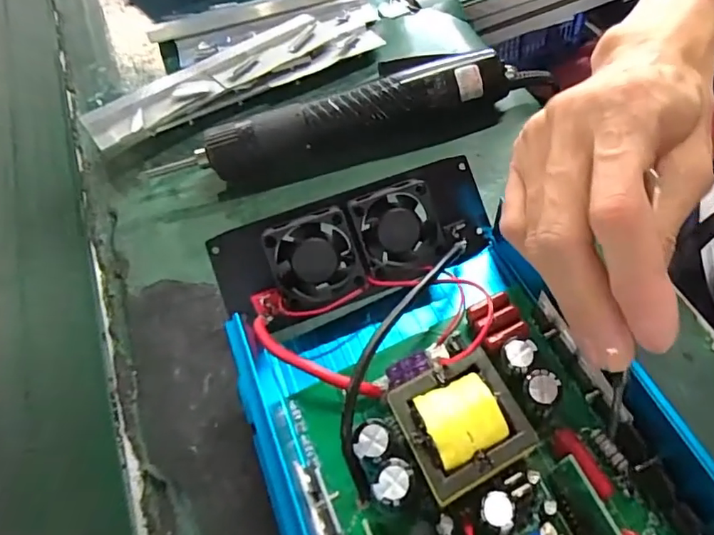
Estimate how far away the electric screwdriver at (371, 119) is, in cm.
33.7
